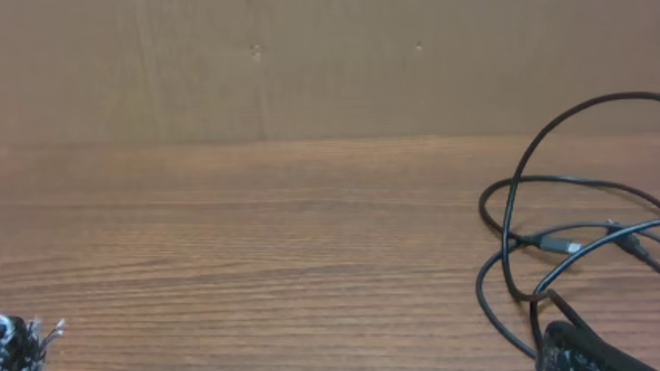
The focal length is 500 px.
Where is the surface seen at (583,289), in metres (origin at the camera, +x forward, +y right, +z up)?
(0.374, 0.180, -0.074)

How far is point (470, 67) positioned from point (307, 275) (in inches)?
12.93

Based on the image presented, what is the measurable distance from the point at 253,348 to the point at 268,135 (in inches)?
14.08

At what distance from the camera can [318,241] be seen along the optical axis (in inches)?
17.55

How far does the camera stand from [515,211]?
1.531 ft

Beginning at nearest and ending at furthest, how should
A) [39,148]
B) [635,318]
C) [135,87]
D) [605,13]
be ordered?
[635,318], [605,13], [135,87], [39,148]

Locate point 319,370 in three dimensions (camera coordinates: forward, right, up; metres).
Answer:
(0.323, -0.007, -0.116)

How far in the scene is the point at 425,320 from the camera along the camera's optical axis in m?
0.356

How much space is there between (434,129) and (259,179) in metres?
0.226

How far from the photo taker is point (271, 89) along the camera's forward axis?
62.1 centimetres

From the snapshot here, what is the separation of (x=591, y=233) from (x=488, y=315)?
0.141 m

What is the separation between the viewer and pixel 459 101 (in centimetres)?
60.6

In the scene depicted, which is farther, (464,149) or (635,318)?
(464,149)

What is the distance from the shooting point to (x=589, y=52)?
0.565m

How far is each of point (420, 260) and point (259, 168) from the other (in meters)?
0.240

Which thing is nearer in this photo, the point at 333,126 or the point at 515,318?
the point at 515,318

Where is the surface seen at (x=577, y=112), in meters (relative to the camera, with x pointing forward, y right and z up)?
(0.598, 0.285, 0.085)

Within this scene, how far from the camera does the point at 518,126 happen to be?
61.2 cm

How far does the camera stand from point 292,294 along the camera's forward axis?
15.26 inches

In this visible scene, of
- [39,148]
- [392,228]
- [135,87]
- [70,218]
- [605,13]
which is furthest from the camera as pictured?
[39,148]

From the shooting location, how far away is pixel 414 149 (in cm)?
59.7

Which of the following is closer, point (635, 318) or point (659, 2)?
point (635, 318)

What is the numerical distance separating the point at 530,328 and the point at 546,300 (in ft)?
0.103
